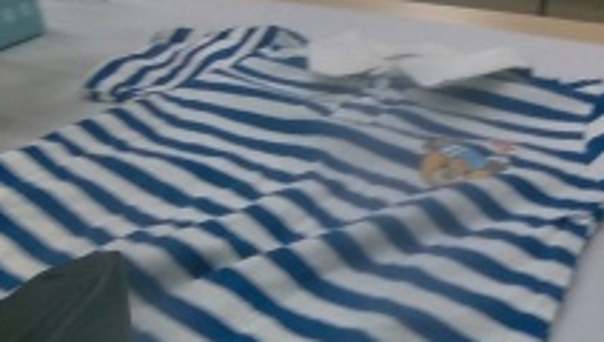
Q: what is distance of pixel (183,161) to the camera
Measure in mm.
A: Depth: 306 mm.
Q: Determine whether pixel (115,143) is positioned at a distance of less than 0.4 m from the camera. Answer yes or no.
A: yes
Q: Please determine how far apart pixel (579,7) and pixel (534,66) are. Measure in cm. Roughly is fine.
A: I get 116 cm.
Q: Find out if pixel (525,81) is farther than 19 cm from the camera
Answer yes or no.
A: yes
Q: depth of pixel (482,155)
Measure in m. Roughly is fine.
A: Looks like 0.28 m.
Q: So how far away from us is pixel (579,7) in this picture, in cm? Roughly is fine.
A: Looks like 138 cm.
